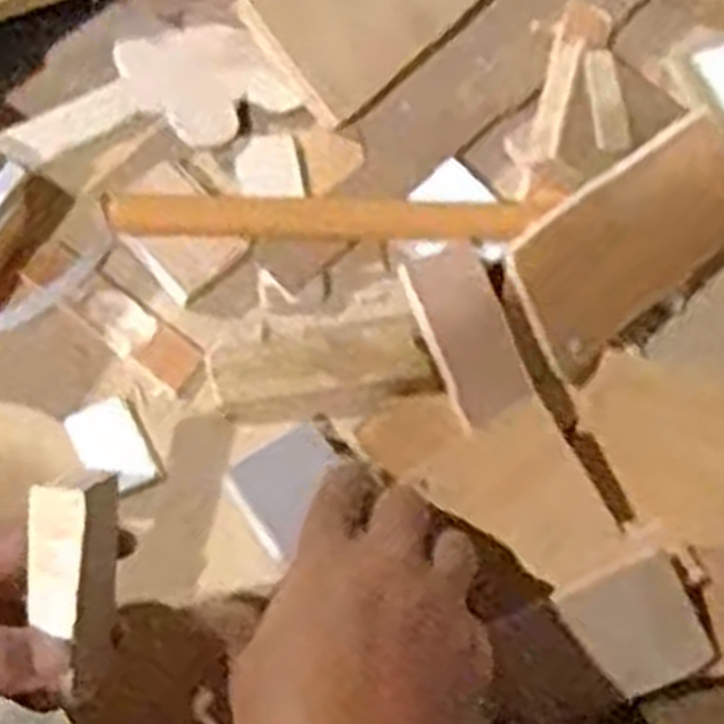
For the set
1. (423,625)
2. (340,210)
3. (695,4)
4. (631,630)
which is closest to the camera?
(423,625)

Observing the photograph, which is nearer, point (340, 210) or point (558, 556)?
point (558, 556)

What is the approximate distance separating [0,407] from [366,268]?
0.570 feet

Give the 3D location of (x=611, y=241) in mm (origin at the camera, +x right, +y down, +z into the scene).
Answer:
(106, -52, 560)

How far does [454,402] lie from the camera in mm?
534

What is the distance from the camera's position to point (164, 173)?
558 mm

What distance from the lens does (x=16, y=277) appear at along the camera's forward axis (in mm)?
539

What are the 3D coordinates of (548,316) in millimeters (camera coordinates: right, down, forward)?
(79, -19, 548)

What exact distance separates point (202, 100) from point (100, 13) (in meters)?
0.065

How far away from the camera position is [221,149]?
57.1 cm

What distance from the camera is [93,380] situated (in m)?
0.531

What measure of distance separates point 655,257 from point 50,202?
269 mm

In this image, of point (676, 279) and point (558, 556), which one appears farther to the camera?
point (676, 279)

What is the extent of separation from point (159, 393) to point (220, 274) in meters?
0.060

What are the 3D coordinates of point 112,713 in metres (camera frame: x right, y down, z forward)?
(-0.100, 0.142, 0.488)

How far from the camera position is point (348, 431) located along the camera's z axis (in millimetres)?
537

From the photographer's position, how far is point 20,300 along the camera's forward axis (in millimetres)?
532

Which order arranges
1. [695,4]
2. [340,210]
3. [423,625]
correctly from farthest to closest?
[695,4] → [340,210] → [423,625]

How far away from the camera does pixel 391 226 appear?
0.569 m

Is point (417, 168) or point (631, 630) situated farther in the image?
point (417, 168)

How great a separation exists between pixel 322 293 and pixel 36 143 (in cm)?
14.1

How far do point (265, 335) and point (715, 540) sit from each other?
20.3 cm

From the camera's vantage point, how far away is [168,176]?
1.832 feet
